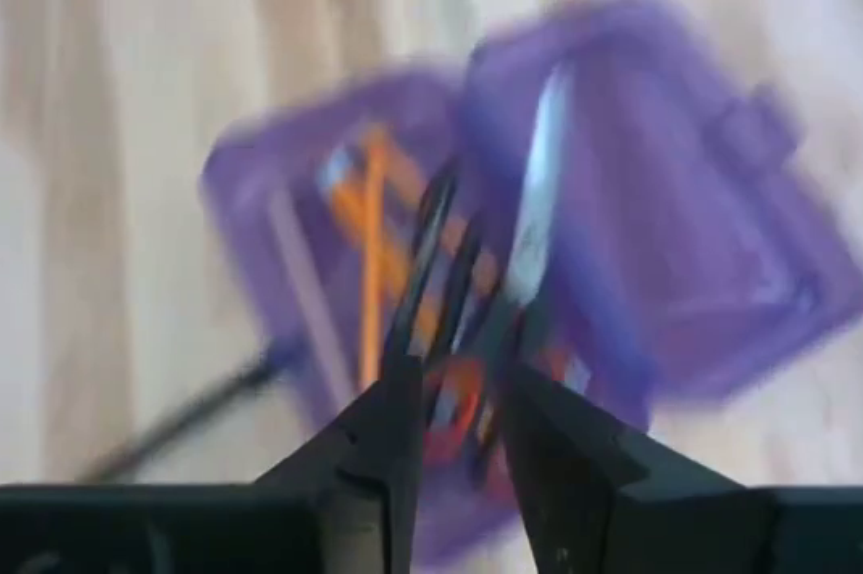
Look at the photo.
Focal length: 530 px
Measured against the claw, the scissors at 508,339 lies right.
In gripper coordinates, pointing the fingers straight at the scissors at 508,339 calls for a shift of 1.4 inches to the right and 2.2 inches down.
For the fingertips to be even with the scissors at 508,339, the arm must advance 5.2 inches.
